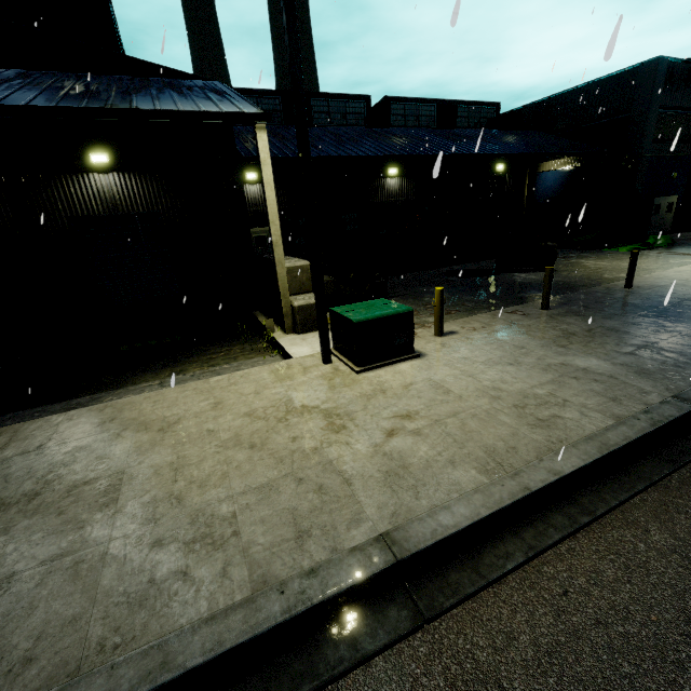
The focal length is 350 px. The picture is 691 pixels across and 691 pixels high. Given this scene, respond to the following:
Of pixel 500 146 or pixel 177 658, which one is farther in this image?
pixel 500 146

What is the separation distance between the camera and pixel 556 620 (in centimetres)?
281

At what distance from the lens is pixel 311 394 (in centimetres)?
621

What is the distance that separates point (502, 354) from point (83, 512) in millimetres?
7249

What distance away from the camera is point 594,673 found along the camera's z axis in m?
2.48

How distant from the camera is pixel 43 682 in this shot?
2.47 m

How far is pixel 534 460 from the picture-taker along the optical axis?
4176 millimetres

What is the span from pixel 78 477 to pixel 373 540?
4001 mm

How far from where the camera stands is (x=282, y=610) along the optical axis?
109 inches

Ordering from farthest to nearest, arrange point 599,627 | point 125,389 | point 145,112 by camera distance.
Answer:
point 125,389, point 145,112, point 599,627

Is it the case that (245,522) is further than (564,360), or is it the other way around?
(564,360)

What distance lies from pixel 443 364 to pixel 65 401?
8.87 meters

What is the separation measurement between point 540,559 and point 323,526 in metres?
2.11

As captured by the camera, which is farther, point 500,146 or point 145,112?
point 500,146

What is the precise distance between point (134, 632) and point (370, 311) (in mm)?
5661

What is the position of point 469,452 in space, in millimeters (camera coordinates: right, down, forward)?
(1574, 1368, 4398)

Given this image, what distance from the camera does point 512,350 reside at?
734 cm

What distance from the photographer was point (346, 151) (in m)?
16.0

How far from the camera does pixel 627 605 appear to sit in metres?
2.87

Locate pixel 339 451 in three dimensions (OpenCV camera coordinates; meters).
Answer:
(-0.08, 1.42, 4.63)

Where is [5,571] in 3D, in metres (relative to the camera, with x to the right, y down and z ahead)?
(-3.28, 2.19, 3.34)

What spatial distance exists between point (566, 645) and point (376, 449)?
2512 millimetres

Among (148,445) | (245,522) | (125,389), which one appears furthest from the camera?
(125,389)
